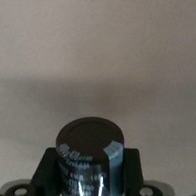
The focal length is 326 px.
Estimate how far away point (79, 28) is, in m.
0.157
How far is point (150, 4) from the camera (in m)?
0.151
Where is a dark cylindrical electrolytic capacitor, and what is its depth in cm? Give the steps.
Position in the image: (89, 144)
Edge pixels: (61, 177), (122, 174)
Size in pixels = sqrt((122 - 61)**2 + (177 - 174)**2) = 61 px
Real size ~ 2.6 cm
Depth = focal length * real size / size in pixels = 326 * 2.6 / 61 = 13.9 cm
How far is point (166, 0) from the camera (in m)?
0.149
